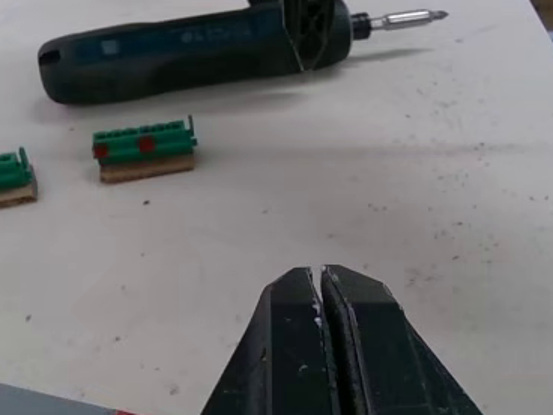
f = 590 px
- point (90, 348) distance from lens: 209 millimeters
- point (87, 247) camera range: 249 millimeters
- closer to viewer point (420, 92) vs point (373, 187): point (373, 187)
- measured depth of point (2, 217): 263 millimeters
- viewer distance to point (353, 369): 68 millimeters
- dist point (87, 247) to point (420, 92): 205 millimeters
